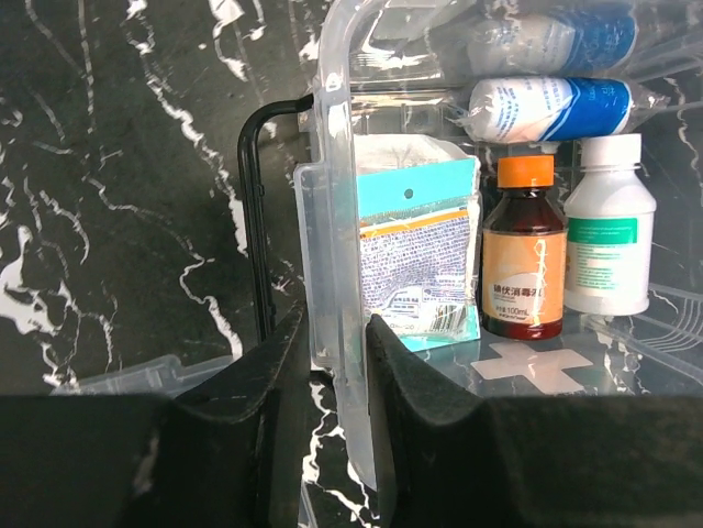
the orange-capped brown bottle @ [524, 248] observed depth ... 22.2 cm
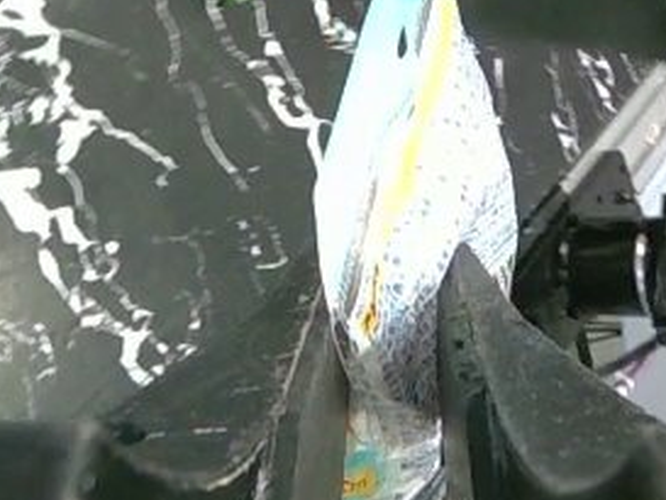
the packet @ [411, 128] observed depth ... 12.6 cm
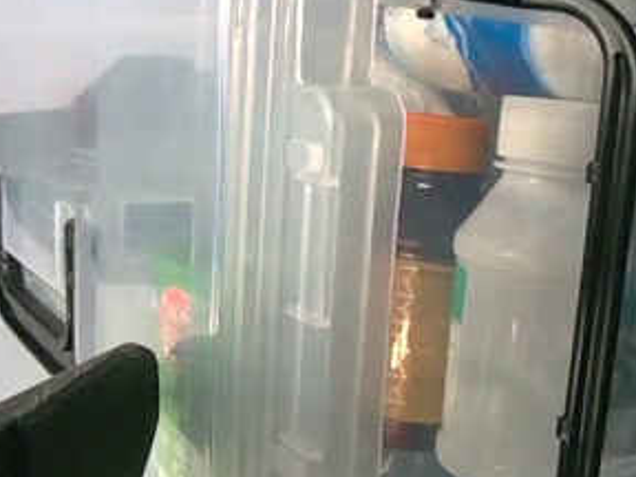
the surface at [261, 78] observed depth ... 13.4 cm
